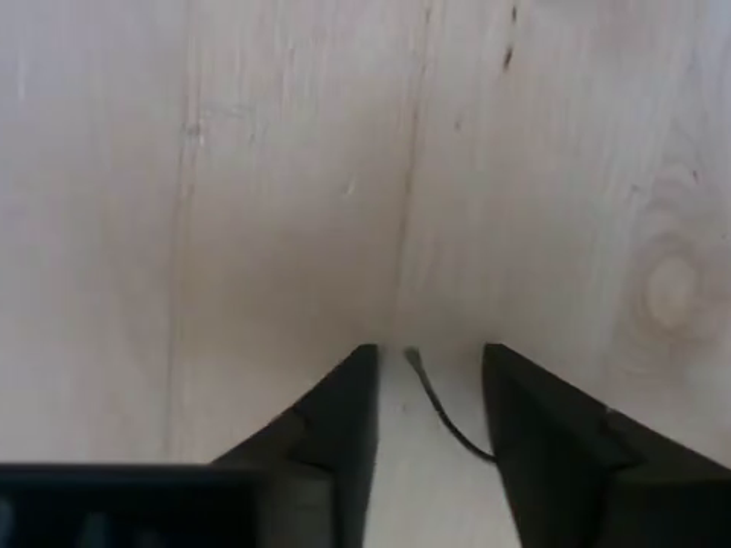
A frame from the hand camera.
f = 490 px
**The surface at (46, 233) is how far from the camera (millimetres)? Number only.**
88

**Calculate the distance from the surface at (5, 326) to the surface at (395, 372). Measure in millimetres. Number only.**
74

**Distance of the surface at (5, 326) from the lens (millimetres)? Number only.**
91

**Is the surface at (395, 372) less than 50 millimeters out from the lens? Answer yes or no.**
No

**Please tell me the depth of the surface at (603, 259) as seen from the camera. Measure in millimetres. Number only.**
99

